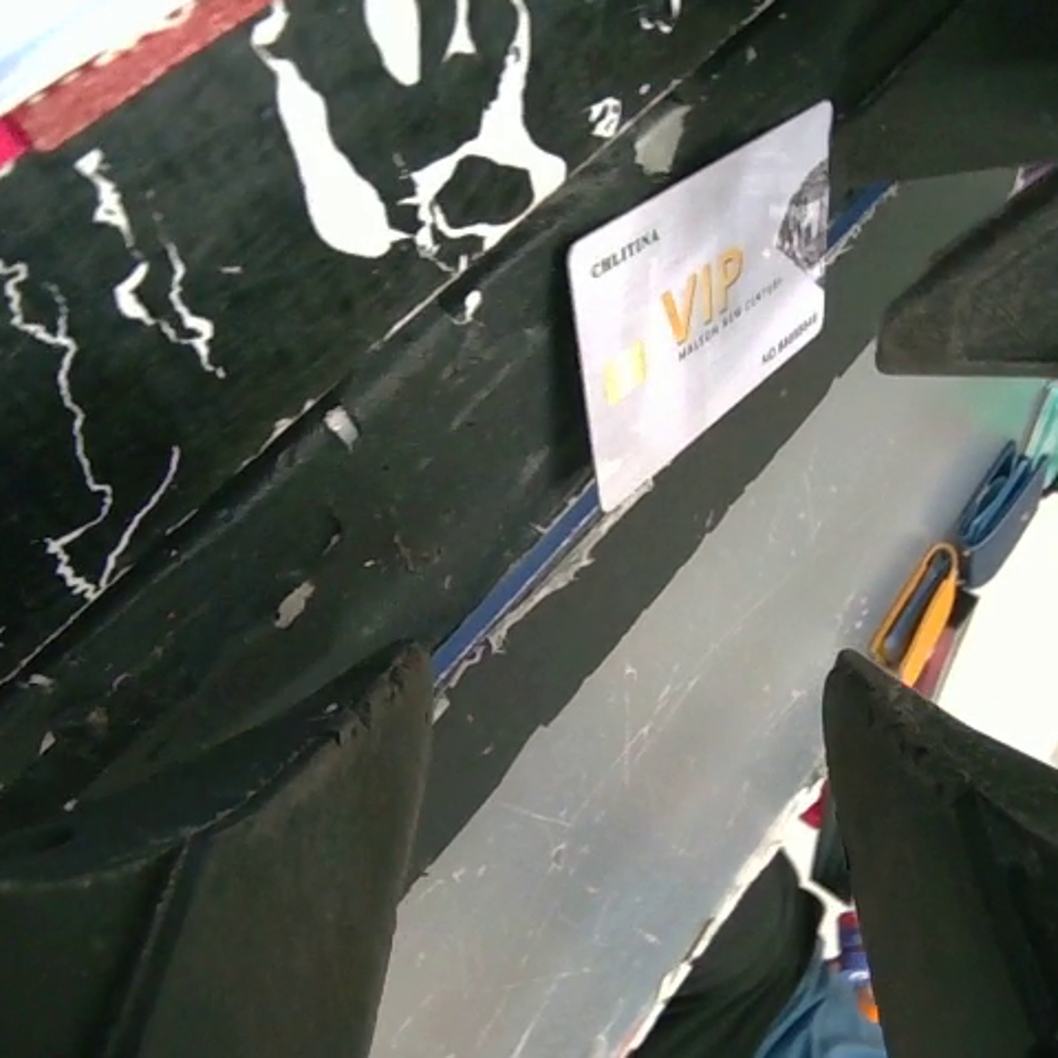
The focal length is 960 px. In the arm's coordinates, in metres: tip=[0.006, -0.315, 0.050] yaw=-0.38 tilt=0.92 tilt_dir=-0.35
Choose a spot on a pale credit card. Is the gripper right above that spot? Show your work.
Pale credit card: pixel (697, 274)
Going straight down, the gripper lands at: (450, 542)
Offset right in the picture ≈ 0.065 m
Offset up in the picture ≈ 0.021 m
Picture right, in the arm's axes = (cos(yaw), sin(yaw)) = (cos(-0.38), sin(-0.38)) = (0.929, -0.371)
Picture up, in the arm's axes = (-sin(yaw), cos(yaw)) = (0.371, 0.929)
Move = offset right × picture right + offset up × picture up = 0.065 × (0.929, -0.371) + 0.021 × (0.371, 0.929) = (0.068, -0.005) m
Goal = tip + move = (0.006, -0.315) + (0.068, -0.005) = (0.074, -0.320) m
Distance to move = √(0.068² + (-0.005)²) = 0.068 m
Lined up (within 0.02 m)? 0.068 ≥ 0.02, so no
